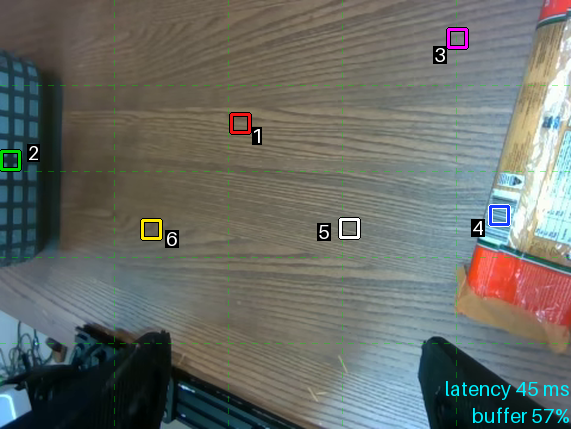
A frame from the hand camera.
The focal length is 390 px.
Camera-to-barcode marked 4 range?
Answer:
30.8 cm
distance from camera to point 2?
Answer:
63.2 cm
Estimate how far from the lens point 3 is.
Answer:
35.2 cm
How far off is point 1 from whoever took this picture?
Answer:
48.9 cm
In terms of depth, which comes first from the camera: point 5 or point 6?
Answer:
point 5
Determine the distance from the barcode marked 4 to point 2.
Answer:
70.5 cm
